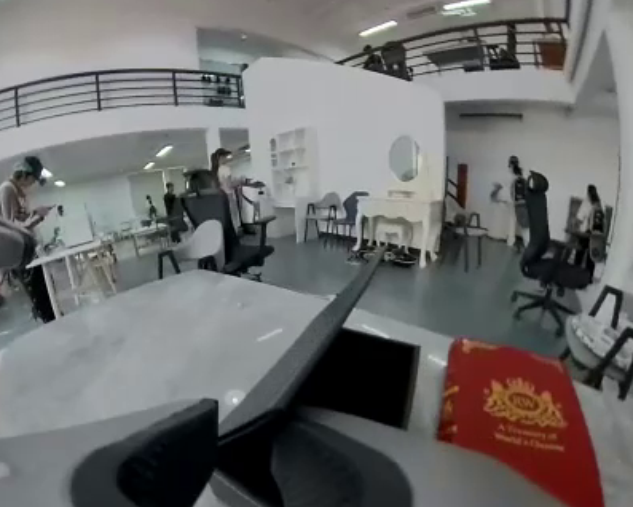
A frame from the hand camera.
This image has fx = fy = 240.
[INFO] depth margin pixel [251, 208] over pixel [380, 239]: 1.0 m
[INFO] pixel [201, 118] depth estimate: 4.5 m
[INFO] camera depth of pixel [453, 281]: 2.6 m
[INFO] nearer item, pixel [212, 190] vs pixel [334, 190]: Pixel [212, 190]
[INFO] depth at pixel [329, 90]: 3.7 m
